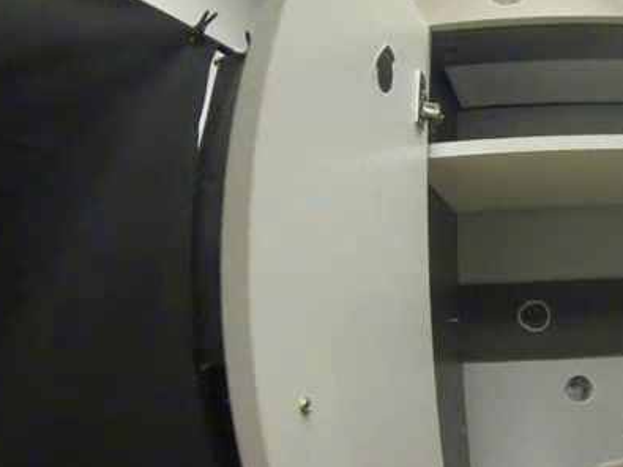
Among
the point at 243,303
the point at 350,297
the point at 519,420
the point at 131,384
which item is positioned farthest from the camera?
the point at 131,384

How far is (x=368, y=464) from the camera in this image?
0.831ft

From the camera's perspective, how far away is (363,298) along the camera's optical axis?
0.284 metres

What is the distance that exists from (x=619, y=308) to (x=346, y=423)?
0.484 metres

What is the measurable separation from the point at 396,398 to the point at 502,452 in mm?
385

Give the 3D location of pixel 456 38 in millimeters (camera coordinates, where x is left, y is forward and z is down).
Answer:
(-121, 460, -223)

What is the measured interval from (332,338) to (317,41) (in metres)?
0.168

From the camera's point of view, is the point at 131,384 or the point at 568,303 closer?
the point at 568,303

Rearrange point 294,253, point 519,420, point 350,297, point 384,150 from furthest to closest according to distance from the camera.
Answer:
point 519,420 → point 384,150 → point 350,297 → point 294,253

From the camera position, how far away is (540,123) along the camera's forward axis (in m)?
0.616

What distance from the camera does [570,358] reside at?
1.836ft

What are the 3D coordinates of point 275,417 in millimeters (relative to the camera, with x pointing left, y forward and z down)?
(19, 187, 78)

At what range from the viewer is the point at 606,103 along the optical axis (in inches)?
22.51

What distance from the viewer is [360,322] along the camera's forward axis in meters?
0.276

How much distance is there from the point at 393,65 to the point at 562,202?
356 mm

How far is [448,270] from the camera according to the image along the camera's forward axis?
0.586 metres

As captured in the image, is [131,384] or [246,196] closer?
[246,196]

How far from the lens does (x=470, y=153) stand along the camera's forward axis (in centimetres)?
42.2

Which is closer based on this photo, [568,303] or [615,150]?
[615,150]

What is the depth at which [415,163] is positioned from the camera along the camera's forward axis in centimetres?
39.4

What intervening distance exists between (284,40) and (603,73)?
1.464 feet

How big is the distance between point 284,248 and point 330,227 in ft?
0.149

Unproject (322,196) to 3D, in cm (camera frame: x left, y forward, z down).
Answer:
(-0.5, 24.9, -2.0)
